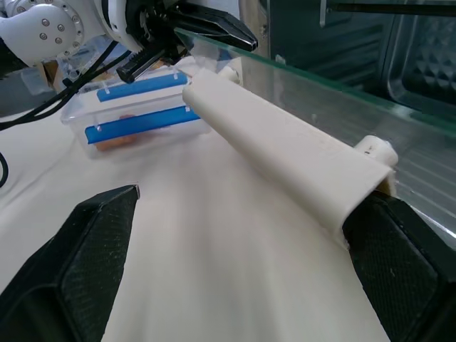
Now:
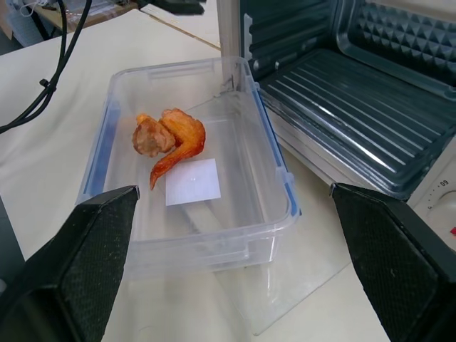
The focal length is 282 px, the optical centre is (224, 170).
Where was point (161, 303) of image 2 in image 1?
out of view
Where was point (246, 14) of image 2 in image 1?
[278, 55]
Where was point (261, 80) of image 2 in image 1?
hidden
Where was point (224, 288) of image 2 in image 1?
out of view
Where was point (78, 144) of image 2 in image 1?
[74, 205]
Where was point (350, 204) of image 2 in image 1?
on the gripper
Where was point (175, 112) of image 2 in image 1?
moved
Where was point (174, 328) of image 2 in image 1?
out of view
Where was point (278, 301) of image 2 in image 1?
out of view
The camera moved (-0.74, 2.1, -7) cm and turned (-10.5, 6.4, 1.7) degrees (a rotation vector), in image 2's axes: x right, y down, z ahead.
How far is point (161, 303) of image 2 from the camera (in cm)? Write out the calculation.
Match in image 1: out of view, so can't triangulate
Depth by eye: about 21.8 cm
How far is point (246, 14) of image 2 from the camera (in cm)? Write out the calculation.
Match in image 1: (278, 55)
Lens distortion: small
With the camera's turn undone = (278, 55) rotated by (10.5, -6.4, -1.7) degrees = (245, -10)
Disparity in y = -10 - 14 = -24 px
Pixels from centre = -10 - 170 = -180 px
Depth = (focal length * move down - pixels from centre * move ahead) / disparity = (282 * 2.1 - (-180) * (-7)) / (-24) = (592.2 - 1260) / (-24) = -667.8 / (-24) = 27.8 cm
